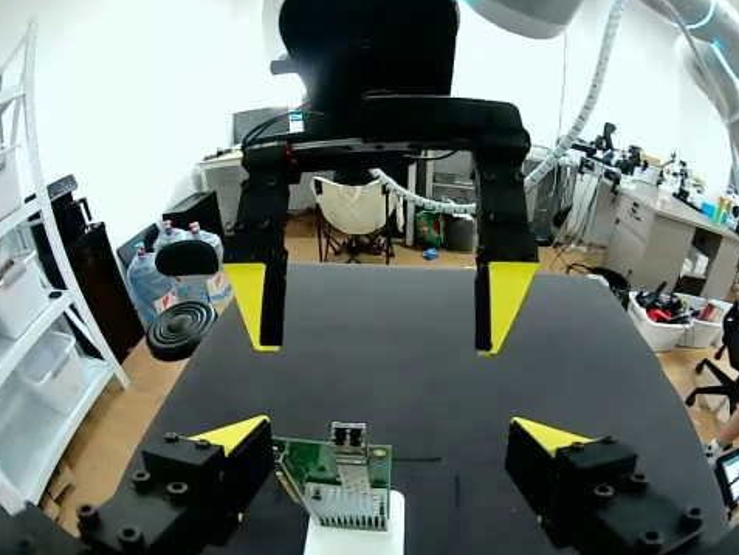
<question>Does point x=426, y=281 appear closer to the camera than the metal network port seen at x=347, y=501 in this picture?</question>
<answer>No.</answer>
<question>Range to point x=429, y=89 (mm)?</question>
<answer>About 129 mm.</answer>
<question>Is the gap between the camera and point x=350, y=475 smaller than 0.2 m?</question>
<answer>Yes.</answer>
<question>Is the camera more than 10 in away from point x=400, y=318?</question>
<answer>Yes.</answer>
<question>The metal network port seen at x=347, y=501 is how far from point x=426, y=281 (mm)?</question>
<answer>About 417 mm.</answer>
